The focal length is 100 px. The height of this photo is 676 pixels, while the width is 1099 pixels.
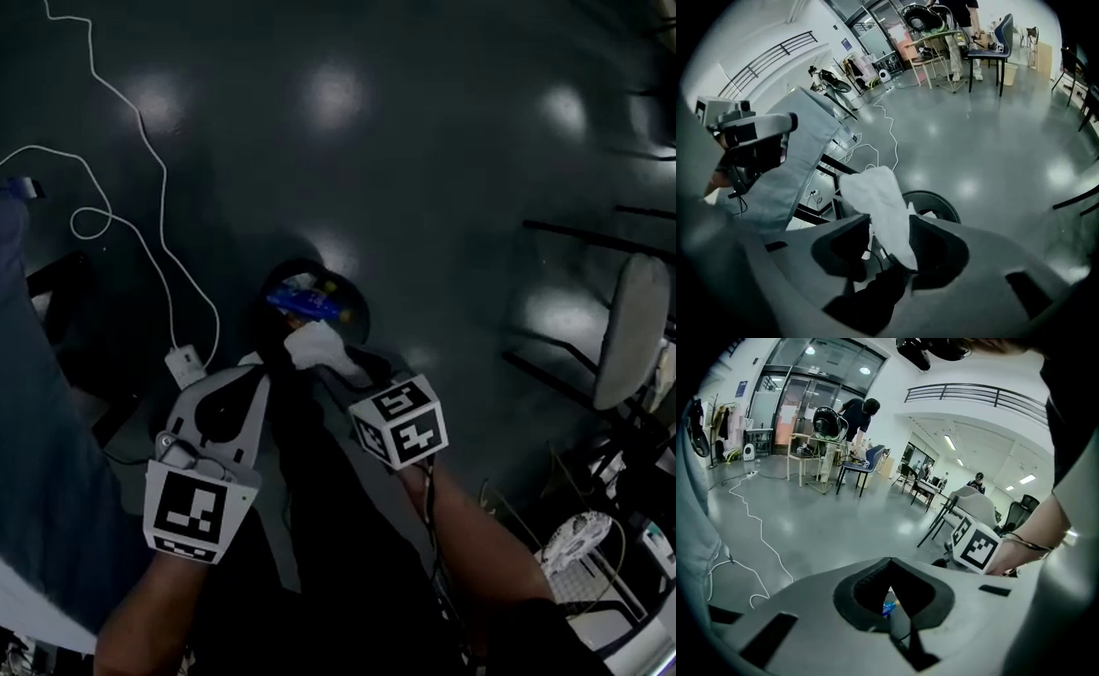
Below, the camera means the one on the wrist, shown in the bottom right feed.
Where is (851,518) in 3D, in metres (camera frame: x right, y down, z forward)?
(-0.406, 0.113, 1.026)

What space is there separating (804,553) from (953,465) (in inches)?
236.73

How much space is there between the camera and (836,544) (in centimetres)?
70.2

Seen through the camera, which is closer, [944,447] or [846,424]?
[846,424]

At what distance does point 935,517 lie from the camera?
194.4cm

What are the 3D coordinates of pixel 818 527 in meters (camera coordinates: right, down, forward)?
(-0.619, 0.167, 0.757)

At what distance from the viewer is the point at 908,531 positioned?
3.953 feet

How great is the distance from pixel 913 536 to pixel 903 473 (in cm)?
173.7

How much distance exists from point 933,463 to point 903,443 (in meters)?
2.035

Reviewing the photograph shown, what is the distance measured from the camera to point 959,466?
4.258 metres

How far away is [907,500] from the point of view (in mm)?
2195

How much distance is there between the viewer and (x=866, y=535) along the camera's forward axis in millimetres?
907

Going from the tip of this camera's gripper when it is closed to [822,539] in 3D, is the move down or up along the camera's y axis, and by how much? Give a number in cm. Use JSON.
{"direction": "down", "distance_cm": 19.2}

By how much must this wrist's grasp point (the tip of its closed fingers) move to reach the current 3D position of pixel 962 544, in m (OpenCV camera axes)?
(0.105, 0.003, 0.020)

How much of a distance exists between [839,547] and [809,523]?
1.189 feet

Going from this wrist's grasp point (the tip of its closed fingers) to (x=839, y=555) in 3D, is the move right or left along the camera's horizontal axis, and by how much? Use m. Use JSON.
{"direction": "left", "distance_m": 0.373}

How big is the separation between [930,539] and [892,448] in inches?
153.87

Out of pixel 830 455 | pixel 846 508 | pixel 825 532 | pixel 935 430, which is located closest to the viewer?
pixel 825 532

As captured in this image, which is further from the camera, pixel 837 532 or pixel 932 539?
pixel 932 539

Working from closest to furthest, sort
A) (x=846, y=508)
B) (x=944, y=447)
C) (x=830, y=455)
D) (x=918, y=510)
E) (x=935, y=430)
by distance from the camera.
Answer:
1. (x=846, y=508)
2. (x=830, y=455)
3. (x=918, y=510)
4. (x=935, y=430)
5. (x=944, y=447)

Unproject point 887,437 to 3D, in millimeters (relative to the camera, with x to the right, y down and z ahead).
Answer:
(-66, -2737, 3426)

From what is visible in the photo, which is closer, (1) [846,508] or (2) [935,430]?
(1) [846,508]

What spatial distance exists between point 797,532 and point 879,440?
386.4 cm

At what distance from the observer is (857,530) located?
91.1cm

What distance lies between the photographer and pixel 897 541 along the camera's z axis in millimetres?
992

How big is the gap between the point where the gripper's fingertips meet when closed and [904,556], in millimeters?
852

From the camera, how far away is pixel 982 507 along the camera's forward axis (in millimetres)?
832
